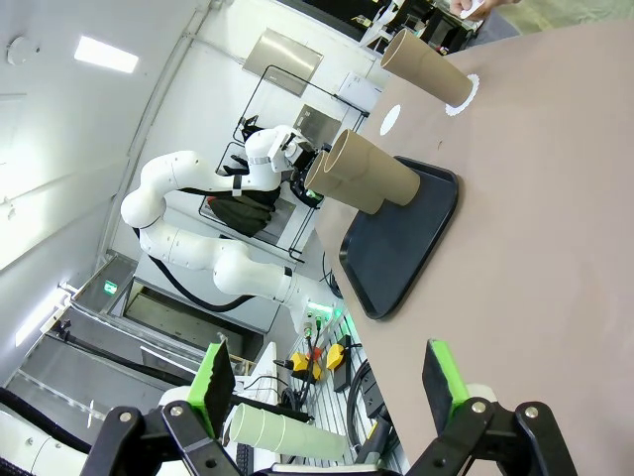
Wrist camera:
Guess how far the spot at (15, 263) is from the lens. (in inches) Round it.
It's roughly 90in from the lens.
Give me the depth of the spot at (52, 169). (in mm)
Maybe 2354mm.
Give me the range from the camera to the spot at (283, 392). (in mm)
It's roughly 1094mm from the lens.
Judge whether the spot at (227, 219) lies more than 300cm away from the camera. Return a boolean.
True
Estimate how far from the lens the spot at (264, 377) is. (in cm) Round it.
I'd say 122cm.
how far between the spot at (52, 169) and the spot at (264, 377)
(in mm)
It comes to 2568mm.
